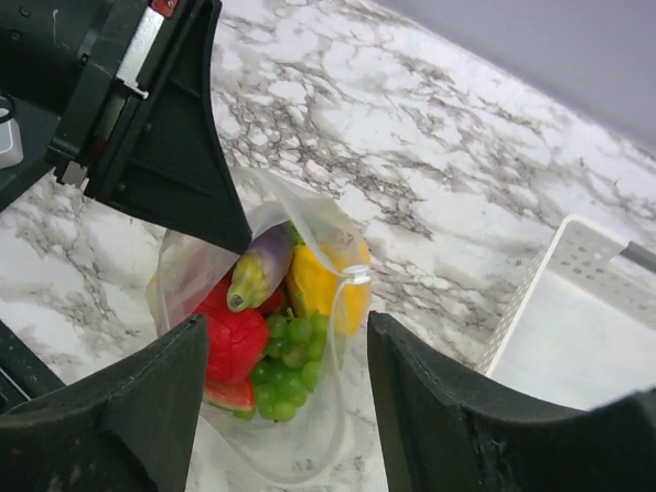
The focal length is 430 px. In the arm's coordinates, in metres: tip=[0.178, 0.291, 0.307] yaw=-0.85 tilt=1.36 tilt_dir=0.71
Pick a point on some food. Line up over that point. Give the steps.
Food: at (260, 269)
Spot straight below the gripper: (285, 437)
Gap right in the picture ≈ -0.018 m
Gap up in the picture ≈ 0.077 m
Picture right, in the arm's axes = (cos(yaw), sin(yaw)) = (cos(-0.85), sin(-0.85)) = (0.660, -0.751)
Picture up, in the arm's axes = (-sin(yaw), cos(yaw)) = (0.751, 0.660)
Move = gap right × picture right + gap up × picture up = -0.018 × (0.660, -0.751) + 0.077 × (0.751, 0.660) = (0.046, 0.064) m
New position = tip + move = (0.178, 0.291) + (0.046, 0.064) = (0.224, 0.355) m
Distance to move = √(0.046² + 0.064²) = 0.079 m
Lined up already (within 0.02 m)? 0.079 ≥ 0.02, so no
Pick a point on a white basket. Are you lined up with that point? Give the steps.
White basket: at (573, 341)
Spot straight below the gripper: (285, 437)
Gap right in the picture ≈ 0.312 m
Gap up in the picture ≈ 0.095 m
Picture right, in the arm's axes = (cos(yaw), sin(yaw)) = (cos(-0.85), sin(-0.85)) = (0.660, -0.751)
Picture up, in the arm's axes = (-sin(yaw), cos(yaw)) = (0.751, 0.660)
Move = gap right × picture right + gap up × picture up = 0.312 × (0.660, -0.751) + 0.095 × (0.751, 0.660) = (0.277, -0.172) m
New position = tip + move = (0.178, 0.291) + (0.277, -0.172) = (0.455, 0.119) m
Distance to move = √(0.277² + (-0.172)²) = 0.326 m
Lined up (within 0.02 m)? 0.326 ≥ 0.02, so no
